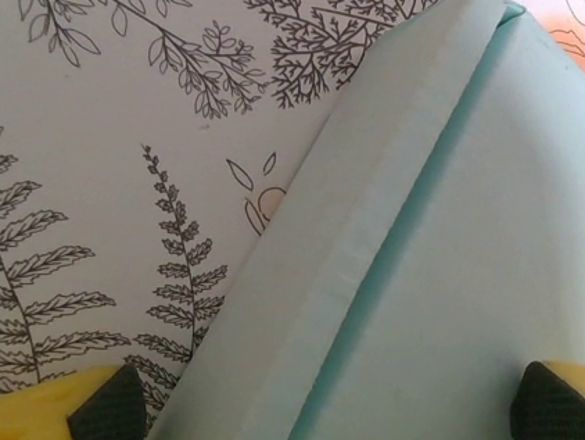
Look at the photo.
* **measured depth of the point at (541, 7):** 14.0 centimetres
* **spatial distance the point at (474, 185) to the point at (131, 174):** 6.1 centimetres
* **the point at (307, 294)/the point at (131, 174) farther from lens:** the point at (131, 174)
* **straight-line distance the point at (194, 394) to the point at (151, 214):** 3.4 centimetres
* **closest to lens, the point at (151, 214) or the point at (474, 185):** the point at (474, 185)
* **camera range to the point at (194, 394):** 9.3 centimetres
